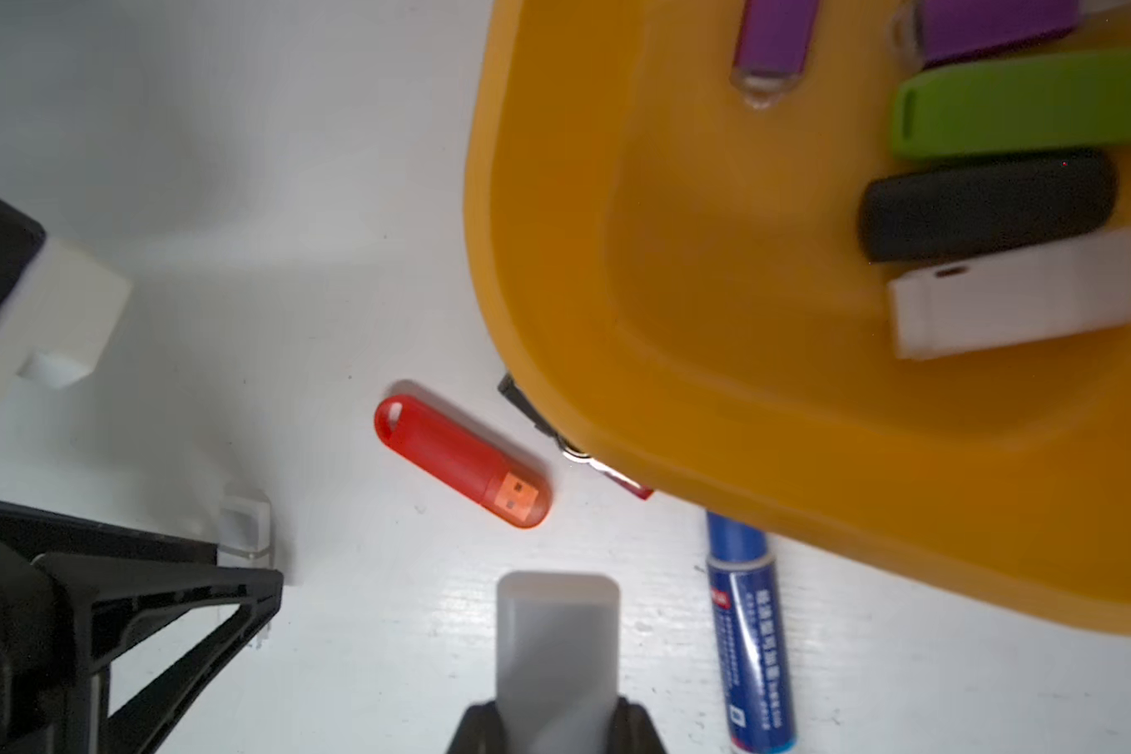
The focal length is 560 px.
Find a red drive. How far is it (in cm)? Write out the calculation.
Pixel: (462, 465)
Edges: (377, 407), (546, 513)
Apparent span = sqrt((546 - 377)**2 + (513 - 407)**2) = 199 px
Real span ~ 6.4 cm
Depth = focal length * real span / apparent span = 560 * 6.4 / 199 = 18.0 cm
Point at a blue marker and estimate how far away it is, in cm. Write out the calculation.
Pixel: (756, 679)
Edges: (725, 705), (792, 697)
Apparent span = sqrt((792 - 725)**2 + (705 - 697)**2) = 67 px
Real span ~ 1.9 cm
Depth = focal length * real span / apparent span = 560 * 1.9 / 67 = 15.9 cm
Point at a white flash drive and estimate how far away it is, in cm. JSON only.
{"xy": [556, 637], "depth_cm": 8.3}
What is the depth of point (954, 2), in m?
0.128
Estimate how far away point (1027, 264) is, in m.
0.133
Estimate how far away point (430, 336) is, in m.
0.187
